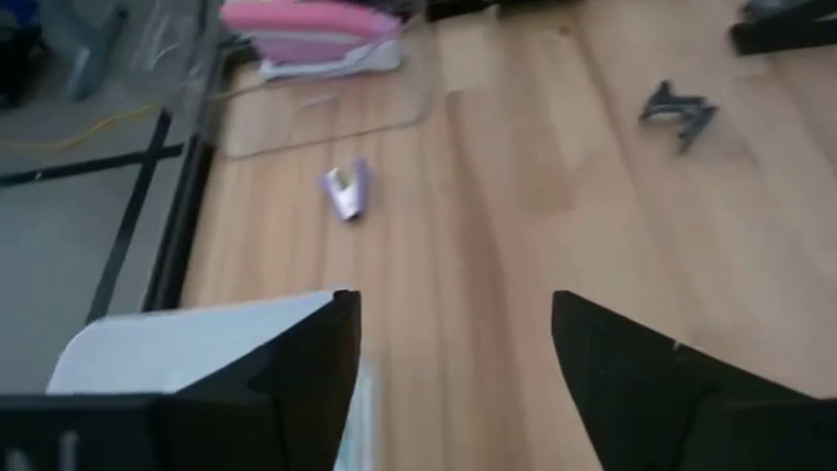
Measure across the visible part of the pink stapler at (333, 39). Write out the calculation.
Actual size ~ 15.2 cm
Edge pixels: (251, 39), (396, 39)
Size in the image = 396 - 251 = 145 px
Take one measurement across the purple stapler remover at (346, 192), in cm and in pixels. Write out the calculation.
Actual size ~ 3.6 cm
Edge pixels: (331, 200), (367, 182)
Size in the image = sqrt((367 - 331)**2 + (200 - 182)**2) = 40 px
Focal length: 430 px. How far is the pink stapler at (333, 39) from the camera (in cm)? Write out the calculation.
Distance = focal length * actual size / size in the image = 430 * 15.2 / 145 = 45.1 cm
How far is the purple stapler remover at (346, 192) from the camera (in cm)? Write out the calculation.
Distance = focal length * actual size / size in the image = 430 * 3.6 / 40 = 38.7 cm
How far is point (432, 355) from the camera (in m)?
0.30
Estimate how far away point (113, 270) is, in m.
1.53
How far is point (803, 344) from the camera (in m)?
0.26
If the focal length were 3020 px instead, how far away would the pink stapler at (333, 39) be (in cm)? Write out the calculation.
Distance = focal length * actual size / size in the image = 3020 * 15.2 / 145 = 316.6 cm
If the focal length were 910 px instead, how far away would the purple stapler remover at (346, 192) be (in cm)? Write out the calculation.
Distance = focal length * actual size / size in the image = 910 * 3.6 / 40 = 81.9 cm
